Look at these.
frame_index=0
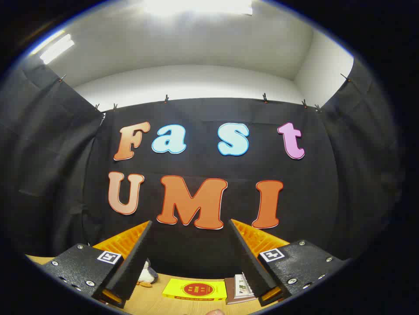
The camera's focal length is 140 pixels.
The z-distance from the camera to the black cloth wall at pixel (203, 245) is 595 millimeters.
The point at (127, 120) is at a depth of 996 millimeters.
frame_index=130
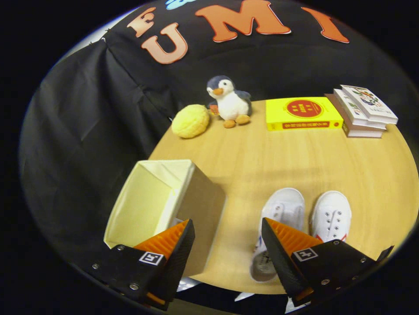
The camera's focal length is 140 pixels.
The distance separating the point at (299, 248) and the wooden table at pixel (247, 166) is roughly 326 millimeters.
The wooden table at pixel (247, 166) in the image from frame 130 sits 384 millimeters from the camera.
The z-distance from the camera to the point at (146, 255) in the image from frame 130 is 63 millimeters.
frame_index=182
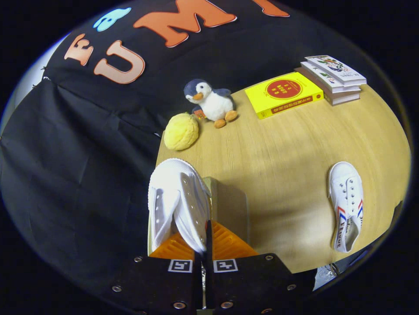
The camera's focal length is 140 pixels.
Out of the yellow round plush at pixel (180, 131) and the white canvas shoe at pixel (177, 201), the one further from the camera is the yellow round plush.
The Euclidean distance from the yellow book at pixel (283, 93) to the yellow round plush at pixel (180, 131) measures 405 millimeters.
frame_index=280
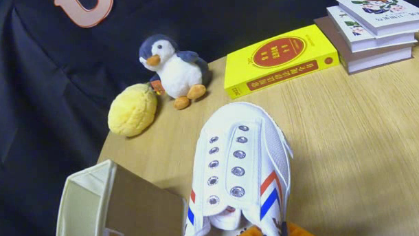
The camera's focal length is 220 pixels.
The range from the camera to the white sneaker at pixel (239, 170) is 148 millimeters.
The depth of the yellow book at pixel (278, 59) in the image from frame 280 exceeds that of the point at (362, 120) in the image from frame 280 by 176 millimeters.
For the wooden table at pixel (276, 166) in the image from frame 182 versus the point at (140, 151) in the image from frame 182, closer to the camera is the wooden table at pixel (276, 166) in the image from frame 182.
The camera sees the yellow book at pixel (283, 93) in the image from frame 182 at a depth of 394 millimeters.
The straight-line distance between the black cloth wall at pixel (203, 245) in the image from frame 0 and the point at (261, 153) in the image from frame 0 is 643 millimeters.
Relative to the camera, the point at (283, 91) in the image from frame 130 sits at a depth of 552 millimeters.
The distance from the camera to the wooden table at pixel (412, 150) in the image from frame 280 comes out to 211 millimeters.
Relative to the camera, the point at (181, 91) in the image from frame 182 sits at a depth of 700 millimeters.
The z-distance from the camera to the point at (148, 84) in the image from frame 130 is 824 millimeters.
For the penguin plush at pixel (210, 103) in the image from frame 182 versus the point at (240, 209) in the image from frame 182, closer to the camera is the point at (240, 209) in the image from frame 182.
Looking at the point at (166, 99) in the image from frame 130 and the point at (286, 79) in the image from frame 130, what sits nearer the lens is the point at (286, 79) in the image from frame 130.
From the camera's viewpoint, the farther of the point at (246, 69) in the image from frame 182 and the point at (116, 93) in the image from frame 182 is the point at (116, 93) in the image from frame 182.
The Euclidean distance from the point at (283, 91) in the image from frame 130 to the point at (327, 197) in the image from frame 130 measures 590 millimeters.
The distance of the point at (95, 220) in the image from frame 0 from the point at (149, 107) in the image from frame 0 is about 1088 millimeters.
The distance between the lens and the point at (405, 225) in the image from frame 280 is 158 millimeters.
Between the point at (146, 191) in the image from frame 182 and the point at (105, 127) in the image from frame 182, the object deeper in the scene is the point at (146, 191) in the image from frame 182.
